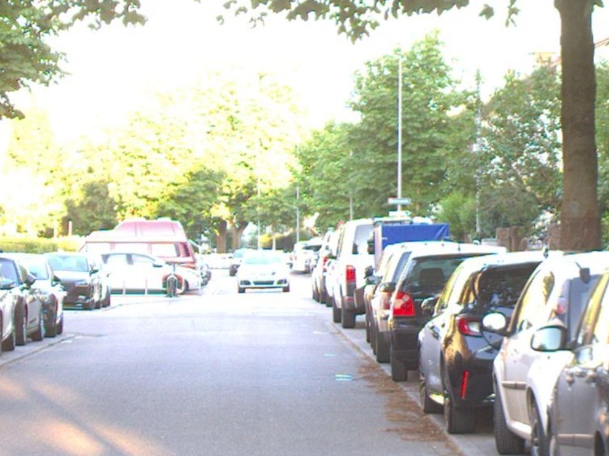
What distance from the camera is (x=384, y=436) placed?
2280 centimetres

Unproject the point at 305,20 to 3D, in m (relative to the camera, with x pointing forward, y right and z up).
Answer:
(29.57, 0.01, 2.21)

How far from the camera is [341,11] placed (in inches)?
1154

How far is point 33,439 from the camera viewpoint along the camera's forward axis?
2254 centimetres

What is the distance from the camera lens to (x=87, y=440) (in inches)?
883

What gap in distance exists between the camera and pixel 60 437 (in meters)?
22.7

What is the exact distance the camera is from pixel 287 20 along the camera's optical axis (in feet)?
96.9

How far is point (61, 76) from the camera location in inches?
1840

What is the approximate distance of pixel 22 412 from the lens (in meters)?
26.2

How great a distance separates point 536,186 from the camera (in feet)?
179
